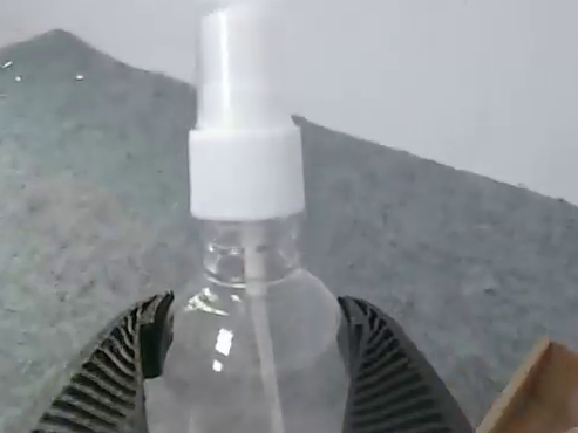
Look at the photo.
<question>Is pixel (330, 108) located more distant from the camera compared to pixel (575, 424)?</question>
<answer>Yes.</answer>
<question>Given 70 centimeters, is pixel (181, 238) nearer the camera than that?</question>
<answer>Yes.</answer>
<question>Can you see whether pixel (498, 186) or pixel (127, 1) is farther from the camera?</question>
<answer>Pixel (127, 1).</answer>
